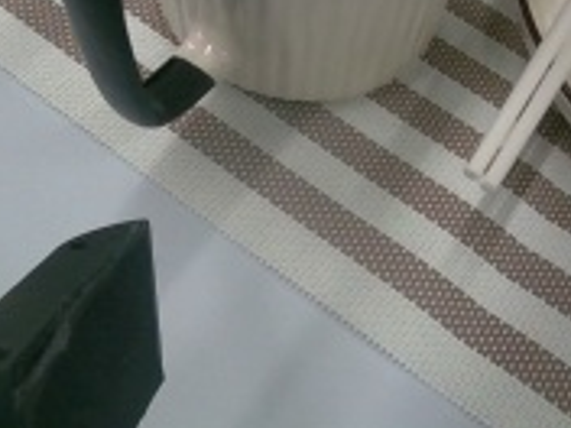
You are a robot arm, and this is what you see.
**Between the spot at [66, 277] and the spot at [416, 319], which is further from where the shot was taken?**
the spot at [416, 319]

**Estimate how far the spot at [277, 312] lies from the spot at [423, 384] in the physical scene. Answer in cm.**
roughly 4.1 cm

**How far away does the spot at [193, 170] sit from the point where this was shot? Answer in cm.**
roughly 19.4 cm

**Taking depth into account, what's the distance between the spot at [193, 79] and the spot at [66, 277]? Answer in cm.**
roughly 10.4 cm

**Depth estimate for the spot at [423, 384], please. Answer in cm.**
roughly 17.3 cm

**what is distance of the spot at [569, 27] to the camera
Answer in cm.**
roughly 17.7 cm

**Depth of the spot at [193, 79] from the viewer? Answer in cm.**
roughly 17.6 cm

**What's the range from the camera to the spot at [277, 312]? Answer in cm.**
roughly 17.8 cm

